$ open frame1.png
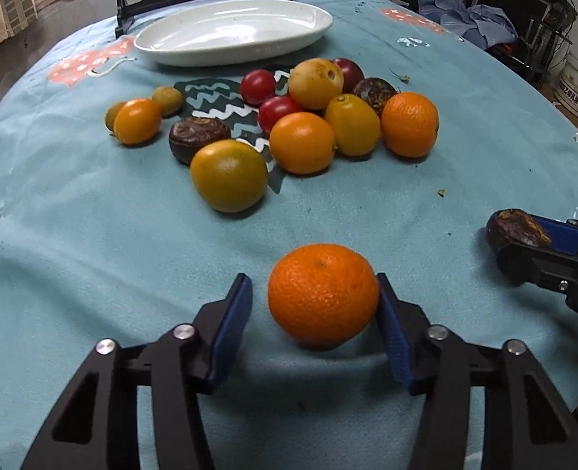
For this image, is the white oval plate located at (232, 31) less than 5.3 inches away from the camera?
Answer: No.
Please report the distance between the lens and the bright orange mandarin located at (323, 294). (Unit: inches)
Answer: 3.8
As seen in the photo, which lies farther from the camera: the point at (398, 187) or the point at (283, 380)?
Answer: point at (398, 187)
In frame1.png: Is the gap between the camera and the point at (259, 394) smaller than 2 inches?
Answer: No.
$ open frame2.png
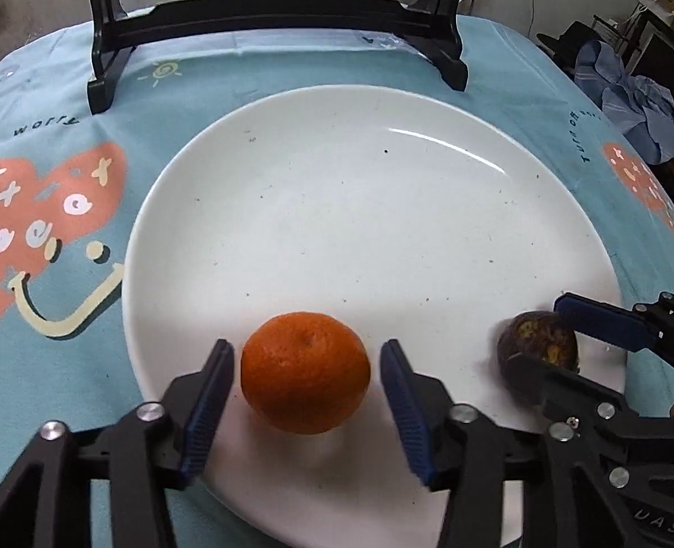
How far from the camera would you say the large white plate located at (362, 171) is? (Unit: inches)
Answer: 8.0
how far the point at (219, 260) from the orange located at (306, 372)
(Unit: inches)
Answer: 3.2
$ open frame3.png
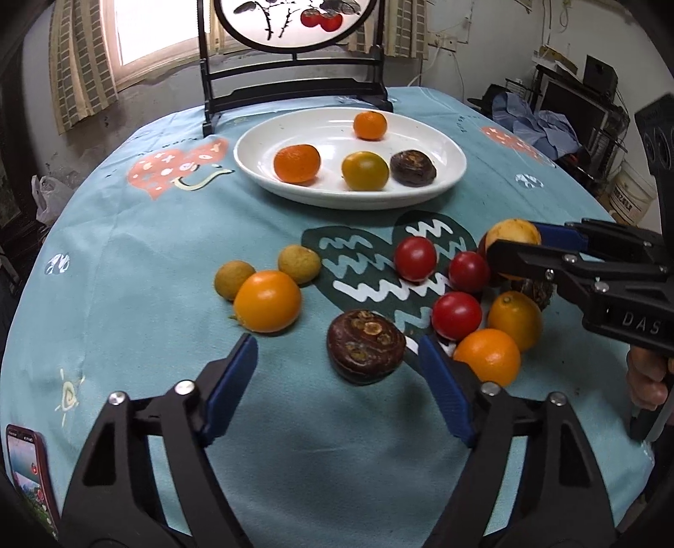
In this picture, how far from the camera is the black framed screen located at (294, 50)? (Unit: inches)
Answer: 14.0
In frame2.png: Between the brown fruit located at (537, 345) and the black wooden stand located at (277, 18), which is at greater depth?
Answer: black wooden stand
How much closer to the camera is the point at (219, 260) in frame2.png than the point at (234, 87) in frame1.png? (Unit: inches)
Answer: 2.8
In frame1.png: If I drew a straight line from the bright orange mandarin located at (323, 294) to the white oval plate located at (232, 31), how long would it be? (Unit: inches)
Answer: 14.7
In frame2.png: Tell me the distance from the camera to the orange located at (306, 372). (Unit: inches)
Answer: 3.9
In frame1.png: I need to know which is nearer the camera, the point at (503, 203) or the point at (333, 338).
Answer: point at (333, 338)
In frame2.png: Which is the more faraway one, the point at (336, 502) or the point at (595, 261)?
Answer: point at (595, 261)
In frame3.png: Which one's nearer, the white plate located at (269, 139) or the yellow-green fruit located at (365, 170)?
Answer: yellow-green fruit
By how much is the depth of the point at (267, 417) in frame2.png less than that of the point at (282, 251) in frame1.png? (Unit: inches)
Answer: 1.4
